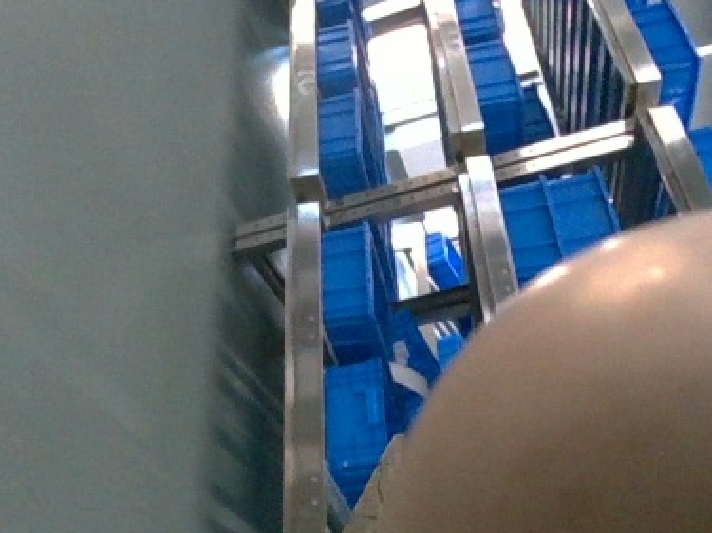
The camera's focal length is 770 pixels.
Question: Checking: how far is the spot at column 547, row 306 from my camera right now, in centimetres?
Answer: Maybe 7.0 centimetres.

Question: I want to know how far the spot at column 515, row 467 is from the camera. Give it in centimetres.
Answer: Maybe 6.1 centimetres.

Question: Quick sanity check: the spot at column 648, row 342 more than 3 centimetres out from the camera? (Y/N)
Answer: Y.

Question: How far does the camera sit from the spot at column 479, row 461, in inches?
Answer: That's 2.5 inches.

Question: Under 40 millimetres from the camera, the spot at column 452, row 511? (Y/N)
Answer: N.

